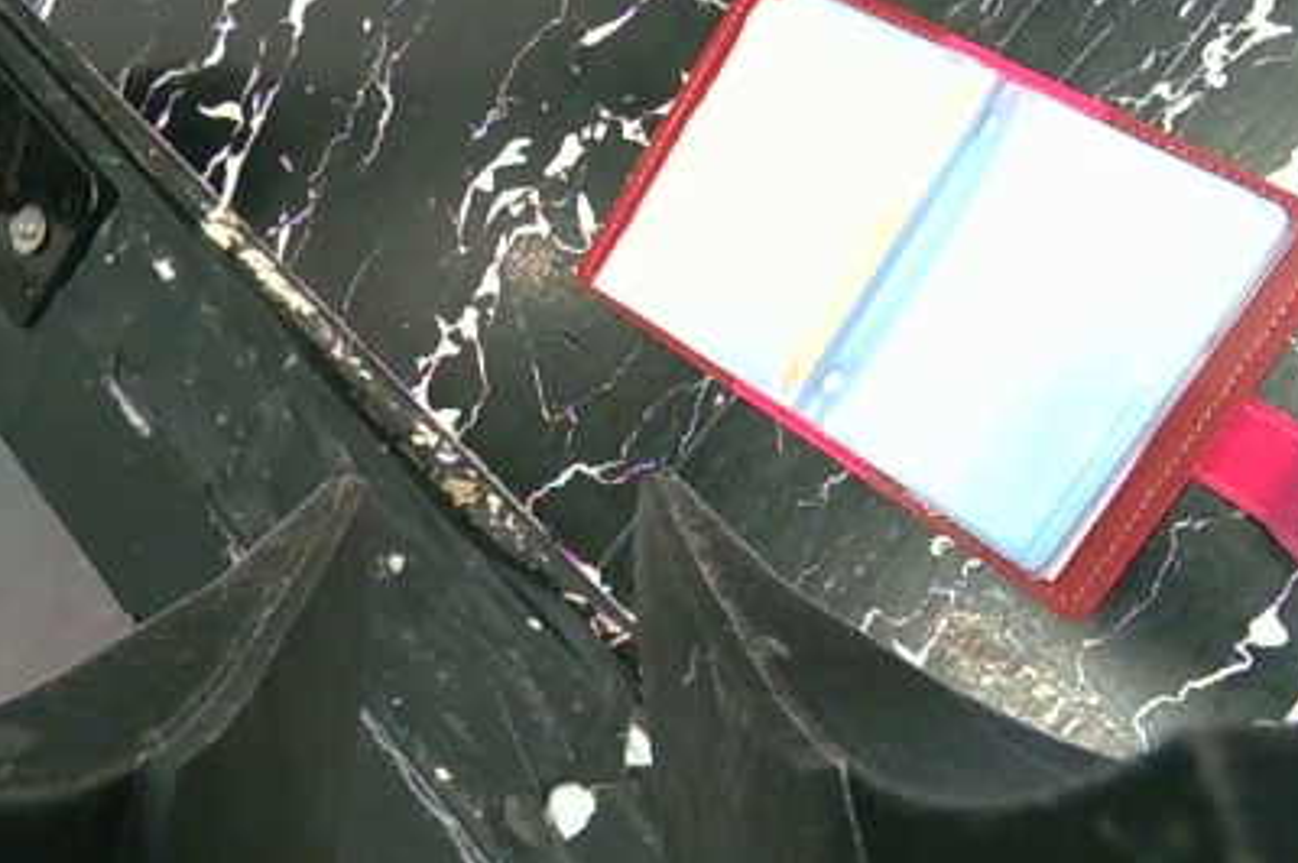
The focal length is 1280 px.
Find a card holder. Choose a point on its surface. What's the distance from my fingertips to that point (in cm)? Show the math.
Where the fingertips would meet: at (501, 510), depth ≈ 14.9 cm
Card holder: at (971, 277), depth ≈ 30.1 cm
Ahead = object depth - fingertip depth = 30.1 - 14.9 = 15.2 cm
Right of the fingertips ≈ 11.0 cm
Down from the fingertips ≈ -3.5 cm
Total distance = sqrt(ahead^2 + right^2 + down^2) = sqrt(15.2^2 + 11.0^2 + (-3.5)^2) = 19.1 cm
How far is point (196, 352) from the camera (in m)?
0.450
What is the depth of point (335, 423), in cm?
41.4
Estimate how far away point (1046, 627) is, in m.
0.291
